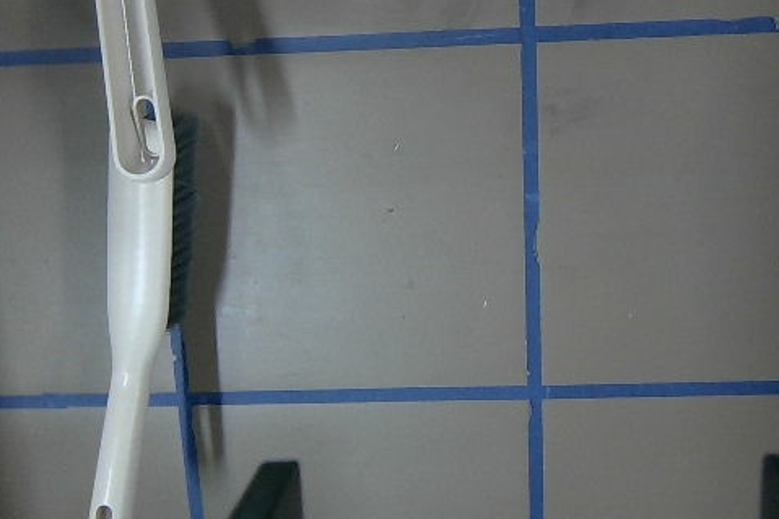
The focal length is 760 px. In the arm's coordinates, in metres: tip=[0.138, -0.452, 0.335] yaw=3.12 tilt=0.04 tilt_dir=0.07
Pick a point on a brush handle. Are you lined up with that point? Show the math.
Brush handle: at (139, 204)
Spot straight below the gripper: (514, 238)
Offset right in the image ≈ -0.220 m
Offset up in the image ≈ 0.032 m
Image right, in the arm's axes = (cos(yaw), sin(yaw)) = (cos(3.12), sin(3.12)) = (-1.000, 0.022)
Image up, in the arm's axes = (-sin(yaw), cos(yaw)) = (-0.022, -1.000)
Move = offset right × image right + offset up × image up = -0.220 × (-1.000, 0.022) + 0.032 × (-0.022, -1.000) = (0.219, -0.037) m
Goal = tip + move = (0.138, -0.452) + (0.219, -0.037) = (0.357, -0.489) m
Distance to move = √(0.219² + (-0.037)²) = 0.222 m
Lined up (within 0.02 m)? 0.222 ≥ 0.02, so no
